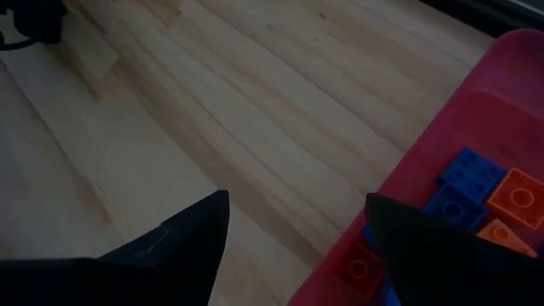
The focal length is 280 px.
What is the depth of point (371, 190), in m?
0.243
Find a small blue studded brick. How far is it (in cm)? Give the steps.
Pixel: (473, 174)
Endpoints: (462, 192), (484, 157)
Span in pixels = √((484 - 462)² + (192 - 157)²) = 41 px
Real span ≈ 3.2 cm
Distance from the camera = focal length · real span / span in pixels = 280 · 3.2 / 41 = 21.9 cm
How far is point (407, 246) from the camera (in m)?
0.079
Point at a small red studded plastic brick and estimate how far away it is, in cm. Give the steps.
Pixel: (358, 272)
Endpoints: (348, 288), (371, 254)
Span in pixels = √((371 - 348)² + (288 - 254)²) = 41 px
Real span ≈ 3.2 cm
Distance from the camera = focal length · real span / span in pixels = 280 · 3.2 / 41 = 21.9 cm
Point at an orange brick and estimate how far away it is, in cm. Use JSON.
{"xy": [495, 233], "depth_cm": 19.3}
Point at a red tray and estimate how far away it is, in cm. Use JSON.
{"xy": [488, 120], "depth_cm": 23.1}
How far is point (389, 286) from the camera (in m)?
0.184
